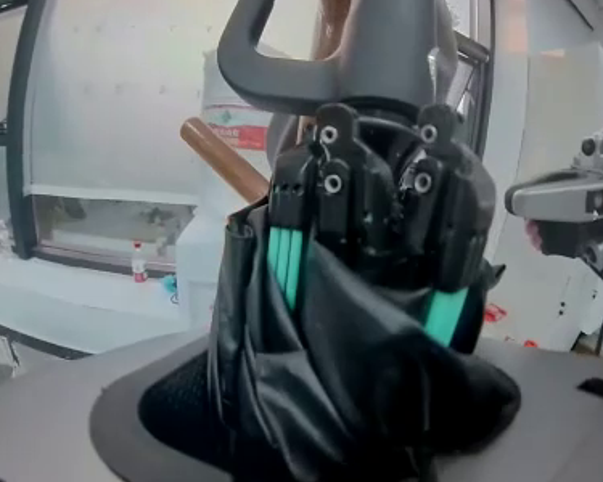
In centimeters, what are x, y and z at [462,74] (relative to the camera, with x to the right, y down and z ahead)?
(100.8, -101.2, 111.3)

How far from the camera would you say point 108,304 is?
0.908m

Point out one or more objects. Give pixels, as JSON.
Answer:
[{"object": "black folded umbrella", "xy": [340, 326]}]

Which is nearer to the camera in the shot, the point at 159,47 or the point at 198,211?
the point at 198,211

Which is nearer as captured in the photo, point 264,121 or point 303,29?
point 264,121

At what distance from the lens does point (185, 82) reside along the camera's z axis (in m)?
0.910

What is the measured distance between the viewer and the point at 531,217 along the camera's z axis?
0.540 ft

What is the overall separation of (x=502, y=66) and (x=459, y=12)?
1.552 ft

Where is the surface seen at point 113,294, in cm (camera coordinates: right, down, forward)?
(-84.7, 26.6, 95.7)

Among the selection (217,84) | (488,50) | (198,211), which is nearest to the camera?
(217,84)

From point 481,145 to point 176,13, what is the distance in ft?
5.977

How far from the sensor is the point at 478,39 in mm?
1009

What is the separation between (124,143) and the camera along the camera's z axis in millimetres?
961

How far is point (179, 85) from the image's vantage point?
90.9 cm

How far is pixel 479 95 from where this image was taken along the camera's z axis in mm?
1094

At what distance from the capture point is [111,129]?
3.031 feet

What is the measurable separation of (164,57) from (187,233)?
2.997ft

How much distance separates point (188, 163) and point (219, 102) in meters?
0.663
